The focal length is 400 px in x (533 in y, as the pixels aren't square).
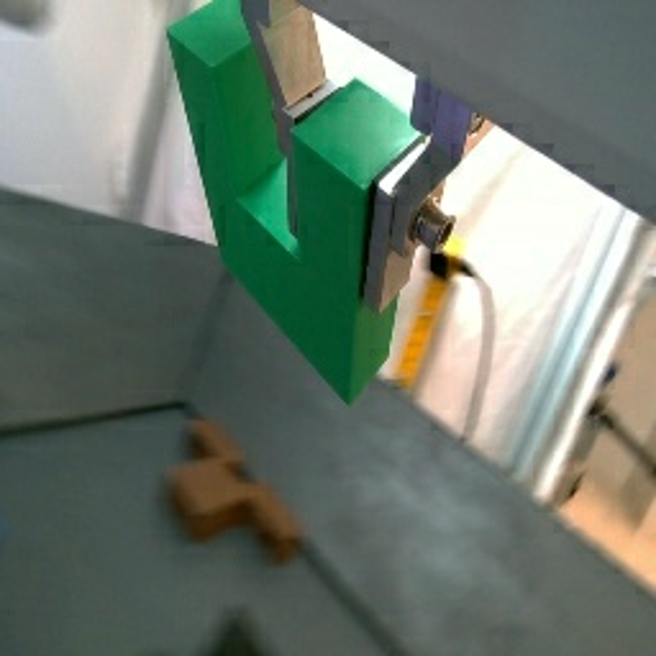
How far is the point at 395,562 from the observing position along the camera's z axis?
451 mm

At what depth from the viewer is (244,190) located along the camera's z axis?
17.4 cm

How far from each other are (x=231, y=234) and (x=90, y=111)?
2.954ft

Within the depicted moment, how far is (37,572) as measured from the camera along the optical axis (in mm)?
319

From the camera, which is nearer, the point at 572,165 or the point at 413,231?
the point at 572,165

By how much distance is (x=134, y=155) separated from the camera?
96.3 cm

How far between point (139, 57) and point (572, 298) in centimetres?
95.4

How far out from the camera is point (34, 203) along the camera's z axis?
1.535 feet

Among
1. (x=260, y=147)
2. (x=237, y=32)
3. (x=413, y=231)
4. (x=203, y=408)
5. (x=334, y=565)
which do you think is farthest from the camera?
(x=203, y=408)

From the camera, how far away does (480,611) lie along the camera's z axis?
416mm

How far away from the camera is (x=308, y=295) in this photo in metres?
0.164

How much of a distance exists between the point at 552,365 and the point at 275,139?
0.477 m

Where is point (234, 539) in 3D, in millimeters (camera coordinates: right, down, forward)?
(-94, 172, 440)

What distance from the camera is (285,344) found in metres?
0.625

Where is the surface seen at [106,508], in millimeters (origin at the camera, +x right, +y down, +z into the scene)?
(-214, 133, 397)

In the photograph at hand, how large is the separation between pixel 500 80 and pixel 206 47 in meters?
0.117

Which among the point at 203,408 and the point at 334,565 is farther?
the point at 203,408

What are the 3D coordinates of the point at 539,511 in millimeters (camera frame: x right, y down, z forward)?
(252, 156, 457)

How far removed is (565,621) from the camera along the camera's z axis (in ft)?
1.319

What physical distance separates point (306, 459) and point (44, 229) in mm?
383

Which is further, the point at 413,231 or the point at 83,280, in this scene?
the point at 83,280

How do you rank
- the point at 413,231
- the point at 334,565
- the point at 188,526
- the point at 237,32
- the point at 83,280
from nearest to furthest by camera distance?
the point at 413,231, the point at 237,32, the point at 188,526, the point at 334,565, the point at 83,280

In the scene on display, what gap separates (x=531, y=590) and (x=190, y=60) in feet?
1.560
